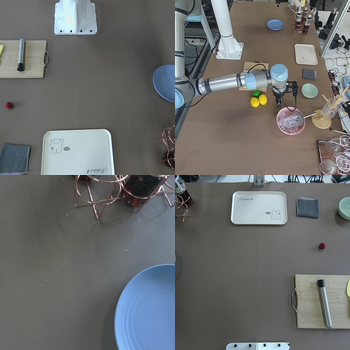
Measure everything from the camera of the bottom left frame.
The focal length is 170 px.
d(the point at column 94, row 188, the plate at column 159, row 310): 11.5 in
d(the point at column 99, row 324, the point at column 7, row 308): 6.6 in
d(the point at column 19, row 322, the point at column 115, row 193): 13.1 in
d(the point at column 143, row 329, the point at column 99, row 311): 3.5 in
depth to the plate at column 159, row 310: 13.2 in
